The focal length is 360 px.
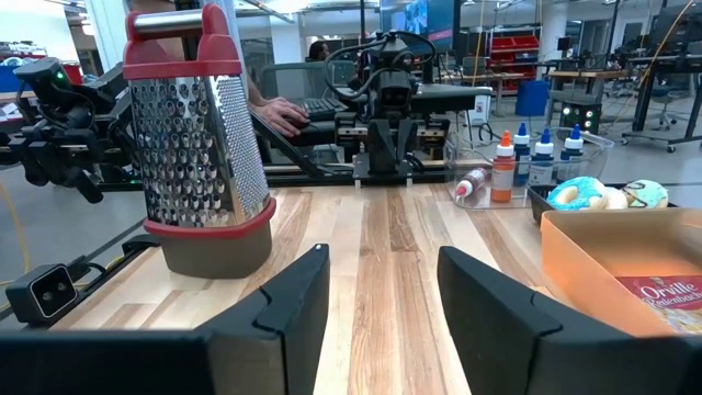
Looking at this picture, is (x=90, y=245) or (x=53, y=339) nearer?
(x=53, y=339)

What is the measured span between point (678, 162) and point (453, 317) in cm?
479.1

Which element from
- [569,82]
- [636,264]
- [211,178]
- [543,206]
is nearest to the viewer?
[211,178]

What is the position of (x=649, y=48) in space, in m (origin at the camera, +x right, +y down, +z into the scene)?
(3.329, -1.674, 3.944)

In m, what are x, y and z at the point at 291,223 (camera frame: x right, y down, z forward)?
(-0.100, 0.040, 0.596)

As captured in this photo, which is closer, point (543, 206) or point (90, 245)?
point (543, 206)

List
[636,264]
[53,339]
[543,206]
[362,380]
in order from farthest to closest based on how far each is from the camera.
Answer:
1. [543,206]
2. [636,264]
3. [362,380]
4. [53,339]

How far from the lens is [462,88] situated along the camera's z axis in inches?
48.10

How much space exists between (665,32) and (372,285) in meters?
5.13

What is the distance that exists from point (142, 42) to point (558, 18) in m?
5.25

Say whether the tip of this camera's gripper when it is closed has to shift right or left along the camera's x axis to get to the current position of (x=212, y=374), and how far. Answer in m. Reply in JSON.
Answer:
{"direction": "left", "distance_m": 0.025}

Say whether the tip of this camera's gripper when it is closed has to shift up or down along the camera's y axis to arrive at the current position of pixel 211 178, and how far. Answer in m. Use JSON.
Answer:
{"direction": "up", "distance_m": 0.041}

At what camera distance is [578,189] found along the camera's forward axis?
0.48m

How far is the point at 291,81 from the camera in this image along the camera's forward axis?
2.06 metres

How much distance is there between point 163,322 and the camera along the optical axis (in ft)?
1.22

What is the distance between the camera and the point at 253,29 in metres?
3.97

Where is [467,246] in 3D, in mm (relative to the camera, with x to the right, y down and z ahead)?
(161, 65, 493)

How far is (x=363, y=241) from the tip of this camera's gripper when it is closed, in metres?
0.41

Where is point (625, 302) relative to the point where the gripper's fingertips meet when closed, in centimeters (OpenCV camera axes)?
(20.7, 6.3, 17.1)

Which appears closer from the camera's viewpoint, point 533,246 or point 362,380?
point 362,380

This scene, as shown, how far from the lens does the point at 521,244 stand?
19.38 inches

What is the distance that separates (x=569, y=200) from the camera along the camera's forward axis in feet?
1.56

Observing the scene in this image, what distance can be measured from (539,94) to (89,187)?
17.661 ft

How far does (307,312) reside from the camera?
0.249ft

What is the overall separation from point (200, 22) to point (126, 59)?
84 mm

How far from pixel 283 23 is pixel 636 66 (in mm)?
4121

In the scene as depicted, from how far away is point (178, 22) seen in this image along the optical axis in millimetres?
368
